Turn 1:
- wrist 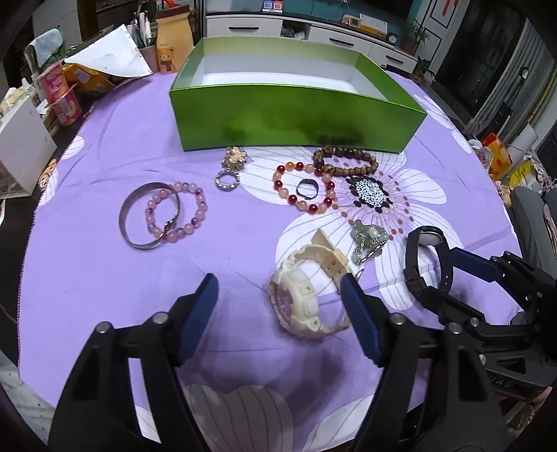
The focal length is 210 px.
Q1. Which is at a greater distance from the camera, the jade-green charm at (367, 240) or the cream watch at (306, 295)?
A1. the jade-green charm

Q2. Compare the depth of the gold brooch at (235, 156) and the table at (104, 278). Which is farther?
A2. the gold brooch

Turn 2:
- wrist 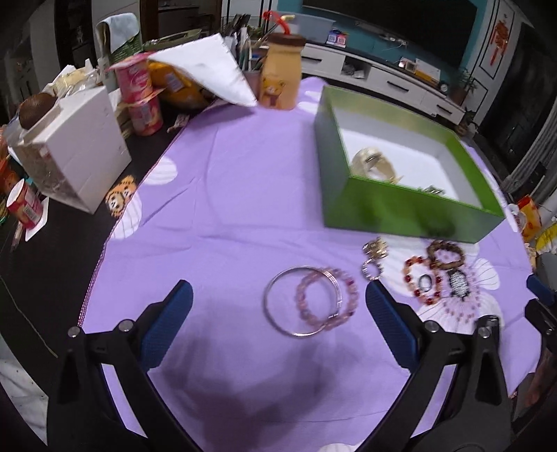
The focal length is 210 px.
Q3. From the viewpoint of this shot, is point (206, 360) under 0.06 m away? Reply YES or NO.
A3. NO

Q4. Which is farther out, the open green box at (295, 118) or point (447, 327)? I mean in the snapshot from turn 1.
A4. the open green box at (295, 118)

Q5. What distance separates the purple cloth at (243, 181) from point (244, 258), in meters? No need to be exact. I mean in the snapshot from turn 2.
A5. 0.09 m

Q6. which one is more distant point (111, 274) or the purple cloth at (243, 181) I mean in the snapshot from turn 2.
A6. the purple cloth at (243, 181)

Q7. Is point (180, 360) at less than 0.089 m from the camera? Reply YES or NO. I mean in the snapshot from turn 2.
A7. NO

